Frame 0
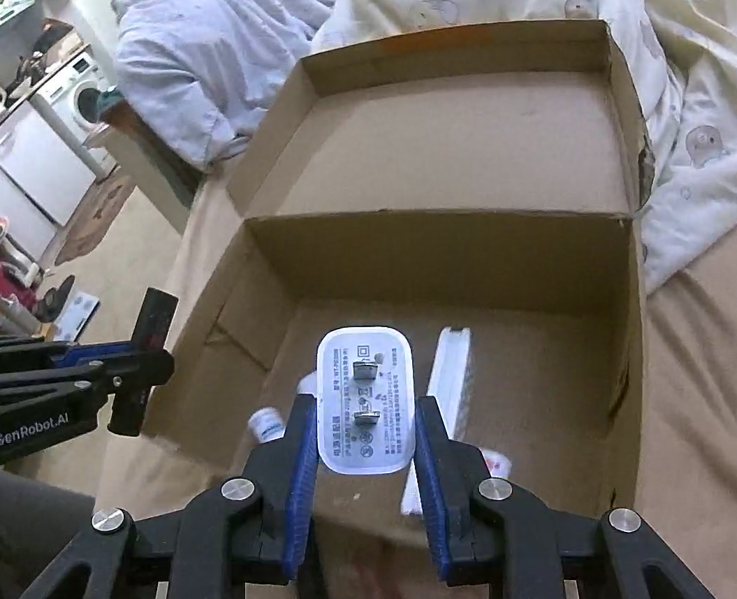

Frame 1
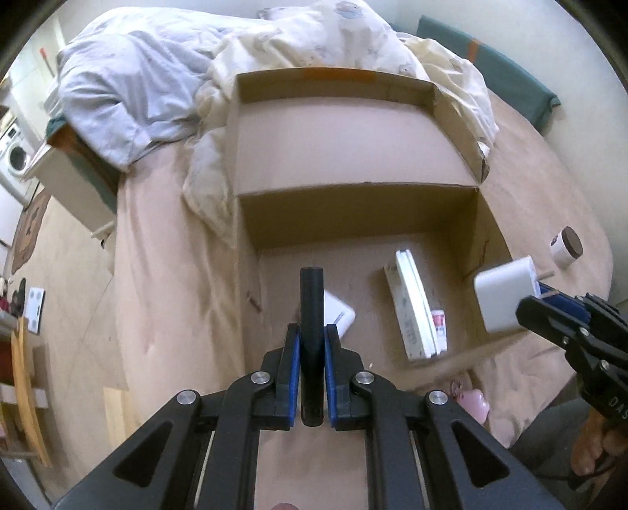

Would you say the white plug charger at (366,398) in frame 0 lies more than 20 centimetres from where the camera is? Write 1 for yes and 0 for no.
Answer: 0
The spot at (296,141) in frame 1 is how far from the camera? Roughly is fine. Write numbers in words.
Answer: Twenty-three centimetres.
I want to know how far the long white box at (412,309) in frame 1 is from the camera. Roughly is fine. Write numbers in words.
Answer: Twenty-three centimetres.
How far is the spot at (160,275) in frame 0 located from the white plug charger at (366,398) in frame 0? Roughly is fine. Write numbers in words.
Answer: One hundred forty-nine centimetres.
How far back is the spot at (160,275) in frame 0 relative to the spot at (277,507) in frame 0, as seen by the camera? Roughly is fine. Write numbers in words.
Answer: One hundred thirty-three centimetres.
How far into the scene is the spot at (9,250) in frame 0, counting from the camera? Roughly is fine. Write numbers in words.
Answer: One hundred seventy-six centimetres.
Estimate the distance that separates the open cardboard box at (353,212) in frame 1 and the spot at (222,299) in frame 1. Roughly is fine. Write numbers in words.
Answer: Eighteen centimetres.
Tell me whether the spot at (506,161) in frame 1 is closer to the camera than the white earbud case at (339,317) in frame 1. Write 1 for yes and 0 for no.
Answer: 0
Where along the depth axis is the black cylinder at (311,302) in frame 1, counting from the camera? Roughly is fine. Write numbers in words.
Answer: Eleven centimetres.
